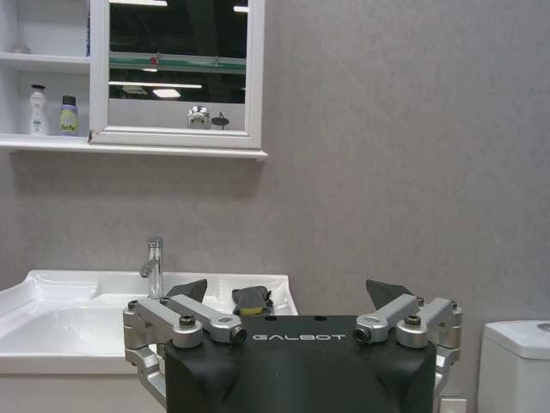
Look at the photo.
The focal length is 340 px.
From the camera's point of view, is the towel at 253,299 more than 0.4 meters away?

Yep.

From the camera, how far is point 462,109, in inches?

42.4 inches.

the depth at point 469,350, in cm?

112.1 centimeters.

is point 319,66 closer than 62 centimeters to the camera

Nope.

